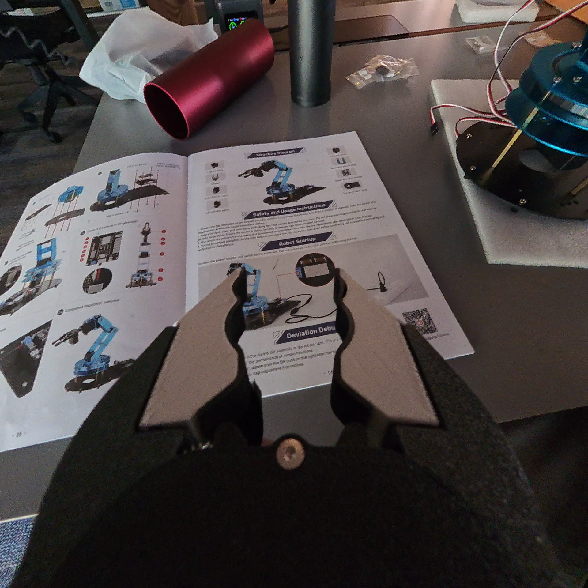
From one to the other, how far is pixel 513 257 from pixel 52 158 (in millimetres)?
2259

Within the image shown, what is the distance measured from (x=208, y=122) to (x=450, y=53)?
15.84 inches

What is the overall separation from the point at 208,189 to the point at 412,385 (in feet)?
0.89

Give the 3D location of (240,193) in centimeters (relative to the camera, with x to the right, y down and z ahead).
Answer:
(-5.7, -10.7, 26.3)

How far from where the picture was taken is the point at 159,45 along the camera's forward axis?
0.33 m

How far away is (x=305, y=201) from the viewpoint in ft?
0.84

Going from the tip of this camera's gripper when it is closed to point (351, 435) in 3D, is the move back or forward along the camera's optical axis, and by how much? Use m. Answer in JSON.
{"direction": "back", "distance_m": 0.095}

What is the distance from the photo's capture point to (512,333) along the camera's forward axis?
18.4 cm

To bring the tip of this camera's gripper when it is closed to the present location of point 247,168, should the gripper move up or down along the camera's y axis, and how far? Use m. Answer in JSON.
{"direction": "up", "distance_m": 0.129}

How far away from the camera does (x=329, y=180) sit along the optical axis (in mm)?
271

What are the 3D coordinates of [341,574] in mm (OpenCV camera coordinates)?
(7, 43, 38)

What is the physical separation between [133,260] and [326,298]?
17.3cm

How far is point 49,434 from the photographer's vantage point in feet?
0.52

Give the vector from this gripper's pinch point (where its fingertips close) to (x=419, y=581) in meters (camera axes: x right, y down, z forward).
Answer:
(0.019, 0.058, -0.116)

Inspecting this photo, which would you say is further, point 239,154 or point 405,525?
point 239,154

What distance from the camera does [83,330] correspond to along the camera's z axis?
0.19 metres

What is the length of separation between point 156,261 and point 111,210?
0.285 feet

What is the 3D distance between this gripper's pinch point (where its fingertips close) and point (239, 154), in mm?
217

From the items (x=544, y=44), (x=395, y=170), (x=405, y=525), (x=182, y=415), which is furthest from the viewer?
(x=544, y=44)

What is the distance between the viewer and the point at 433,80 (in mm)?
350

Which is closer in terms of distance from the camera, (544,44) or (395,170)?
(395,170)

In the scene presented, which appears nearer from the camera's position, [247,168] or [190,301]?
[190,301]

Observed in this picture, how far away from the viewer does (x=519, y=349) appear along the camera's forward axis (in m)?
0.18

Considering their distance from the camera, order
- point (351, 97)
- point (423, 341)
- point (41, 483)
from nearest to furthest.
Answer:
point (423, 341)
point (41, 483)
point (351, 97)

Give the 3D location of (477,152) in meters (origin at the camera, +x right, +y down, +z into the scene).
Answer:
(0.194, -0.149, 0.260)

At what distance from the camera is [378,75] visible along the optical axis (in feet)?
1.21

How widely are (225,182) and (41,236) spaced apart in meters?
0.19
